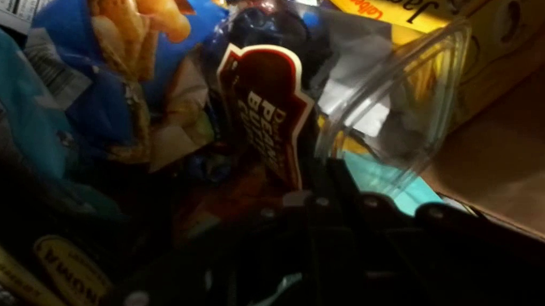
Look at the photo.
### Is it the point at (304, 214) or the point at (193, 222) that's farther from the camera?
the point at (193, 222)

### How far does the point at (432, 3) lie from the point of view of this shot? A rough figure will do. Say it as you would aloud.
twenty-four centimetres

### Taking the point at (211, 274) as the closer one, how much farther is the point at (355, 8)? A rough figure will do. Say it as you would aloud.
seventeen centimetres

